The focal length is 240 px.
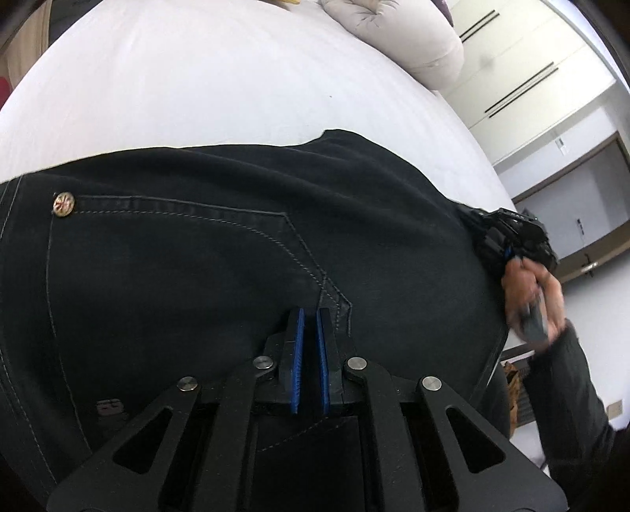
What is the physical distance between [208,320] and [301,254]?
0.065 m

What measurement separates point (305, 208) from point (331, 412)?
0.120 metres

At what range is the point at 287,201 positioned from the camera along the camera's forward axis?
0.149 metres

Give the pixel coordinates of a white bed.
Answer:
(204,91)

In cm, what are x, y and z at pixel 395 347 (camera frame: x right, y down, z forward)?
(5.8, 6.3, 15.7)

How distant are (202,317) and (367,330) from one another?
3.89 inches

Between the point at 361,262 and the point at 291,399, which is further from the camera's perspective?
the point at 361,262

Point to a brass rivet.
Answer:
[63, 203]

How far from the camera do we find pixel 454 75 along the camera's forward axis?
70.4 cm

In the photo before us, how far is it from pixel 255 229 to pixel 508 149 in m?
2.549

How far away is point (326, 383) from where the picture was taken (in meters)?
0.076

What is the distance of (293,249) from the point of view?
0.142 meters

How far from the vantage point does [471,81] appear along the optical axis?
1.491m

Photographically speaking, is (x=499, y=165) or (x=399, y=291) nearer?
(x=399, y=291)

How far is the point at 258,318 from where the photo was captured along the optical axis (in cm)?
11.7

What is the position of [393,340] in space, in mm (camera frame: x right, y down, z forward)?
(56, 57, 158)

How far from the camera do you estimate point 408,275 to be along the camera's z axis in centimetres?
18.4

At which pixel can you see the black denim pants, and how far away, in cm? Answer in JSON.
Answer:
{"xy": [220, 252], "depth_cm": 12.0}

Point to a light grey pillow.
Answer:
[397,35]

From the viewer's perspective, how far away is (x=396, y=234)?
190mm
